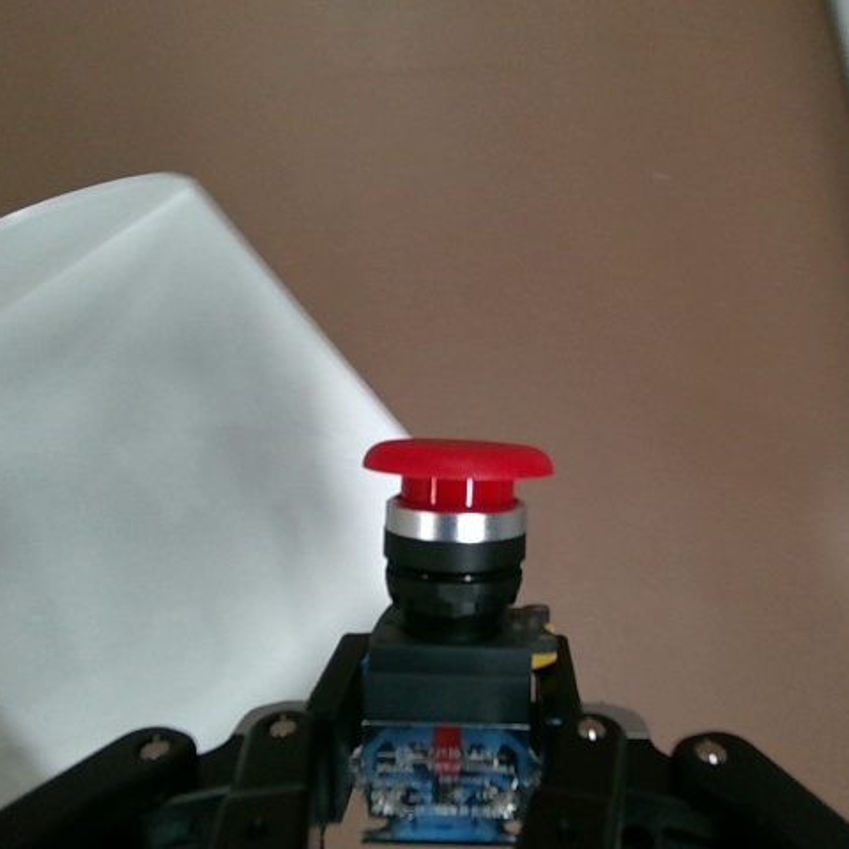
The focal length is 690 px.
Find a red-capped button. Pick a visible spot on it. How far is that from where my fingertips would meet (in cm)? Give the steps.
Where the fingertips would meet: at (458, 676), depth ≈ 16.4 cm
Red-capped button: at (453, 476), depth ≈ 13.2 cm
Ahead = object depth - fingertip depth = 13.2 - 16.4 = -3.2 cm
Right of the fingertips ≈ 0.1 cm
Down from the fingertips ≈ -5.0 cm
Straight-line distance = √(ahead² + right² + down²) = √((-3.2)² + 0.1² + (-5.0)²) = 5.9 cm
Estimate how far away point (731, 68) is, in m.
0.573
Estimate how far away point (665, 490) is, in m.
0.532
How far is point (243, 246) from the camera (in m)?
0.360
